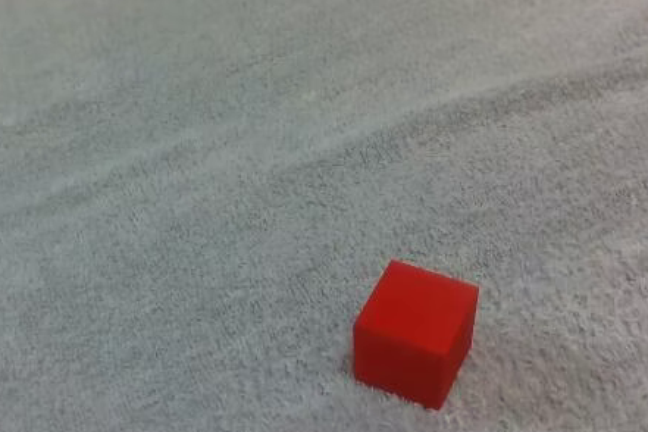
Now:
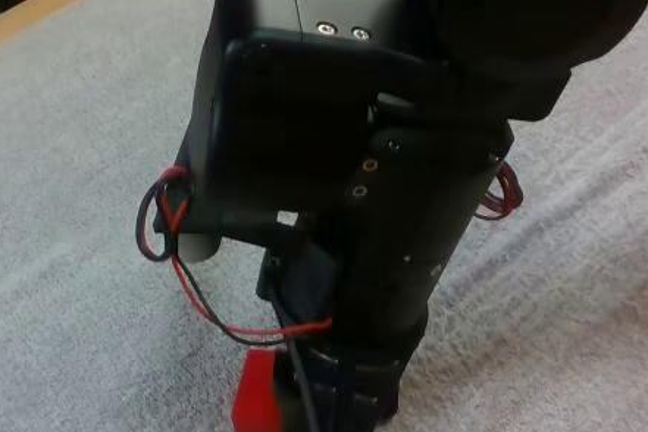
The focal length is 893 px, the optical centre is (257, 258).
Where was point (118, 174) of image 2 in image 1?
[266, 72]
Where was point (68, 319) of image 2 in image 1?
[182, 206]
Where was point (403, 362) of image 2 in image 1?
moved
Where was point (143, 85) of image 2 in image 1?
out of view
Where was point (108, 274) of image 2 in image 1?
[234, 169]
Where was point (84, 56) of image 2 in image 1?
out of view
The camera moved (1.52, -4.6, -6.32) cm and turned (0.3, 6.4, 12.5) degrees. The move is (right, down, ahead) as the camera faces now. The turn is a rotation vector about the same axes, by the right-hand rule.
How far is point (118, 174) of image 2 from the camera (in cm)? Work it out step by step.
Same point in image 1: (266, 72)
Lens distortion: small
Without the rotation = (266, 72) rotated by (-0.3, -6.4, -12.5) degrees = (126, 89)
Parallax in y = 89 - 174 = -85 px
Pixels from centre = 89 - 258 = -169 px
Depth = (focal length * move down - pixels from centre * move ahead) / parallax = (893 * (-4.6) - (-169) * (-6.32)) / (-85) = (-4107.8 - 1068.08) / (-85) = -5175.88 / (-85) = 60.9 cm
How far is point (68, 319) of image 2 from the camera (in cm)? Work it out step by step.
Same point in image 1: (182, 206)
Lens distortion: small
Without the rotation = (182, 206) rotated by (-0.3, -6.4, -12.5) degrees = (72, 239)
Parallax in y = 239 - 319 = -80 px
Pixels from centre = 239 - 258 = -19 px
Depth = (focal length * move down - pixels from centre * move ahead) / parallax = (893 * (-4.6) - (-19) * (-6.32)) / (-80) = (-4107.8 - 120.08) / (-80) = -4227.88 / (-80) = 52.8 cm
